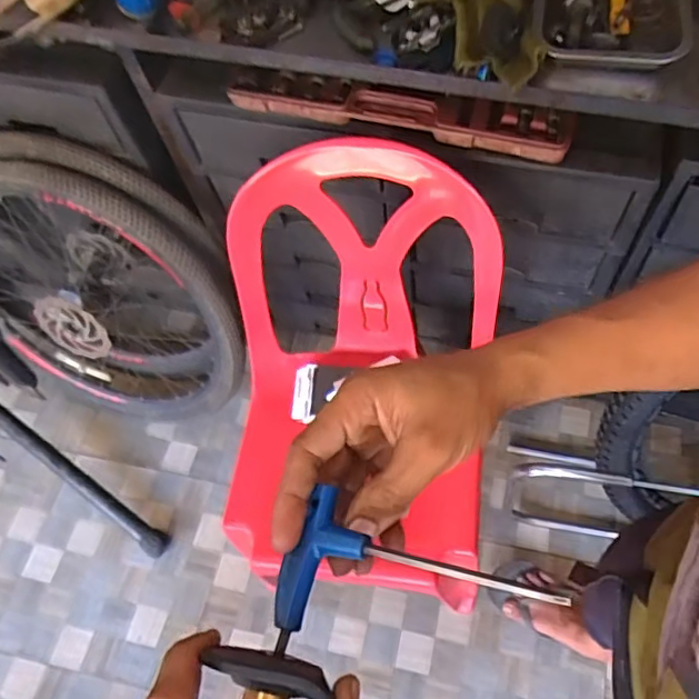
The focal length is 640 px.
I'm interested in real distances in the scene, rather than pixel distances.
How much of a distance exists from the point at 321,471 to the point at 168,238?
84.6 cm

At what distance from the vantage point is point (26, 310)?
4.922 feet

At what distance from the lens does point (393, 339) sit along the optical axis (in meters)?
1.09

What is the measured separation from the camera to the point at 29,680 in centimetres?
135.8

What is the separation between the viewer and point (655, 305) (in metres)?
0.38

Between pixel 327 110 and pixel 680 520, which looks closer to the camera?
pixel 680 520

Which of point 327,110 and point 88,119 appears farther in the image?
point 88,119

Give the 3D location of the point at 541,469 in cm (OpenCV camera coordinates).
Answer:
(30.4, 18.7, 98.8)

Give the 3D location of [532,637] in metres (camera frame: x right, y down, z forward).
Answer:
(0.365, 0.562, 1.261)

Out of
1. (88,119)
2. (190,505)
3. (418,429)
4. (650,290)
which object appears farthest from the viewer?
(190,505)

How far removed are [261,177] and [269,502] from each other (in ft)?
1.61

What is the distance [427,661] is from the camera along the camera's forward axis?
4.124 feet

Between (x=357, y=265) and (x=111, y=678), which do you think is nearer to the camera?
(x=357, y=265)

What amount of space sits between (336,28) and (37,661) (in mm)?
1310

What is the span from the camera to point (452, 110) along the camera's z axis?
802mm

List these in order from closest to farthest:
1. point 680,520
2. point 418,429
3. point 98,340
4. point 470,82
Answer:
point 418,429
point 680,520
point 470,82
point 98,340

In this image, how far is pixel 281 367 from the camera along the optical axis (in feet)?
3.55

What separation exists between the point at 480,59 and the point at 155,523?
1174mm

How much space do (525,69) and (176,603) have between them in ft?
4.01

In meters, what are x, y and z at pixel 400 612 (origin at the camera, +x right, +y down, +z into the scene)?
(0.110, 0.529, 1.325)

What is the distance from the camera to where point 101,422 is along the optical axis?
161.2cm

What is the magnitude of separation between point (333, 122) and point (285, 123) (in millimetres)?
84

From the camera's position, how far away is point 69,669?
135.8cm
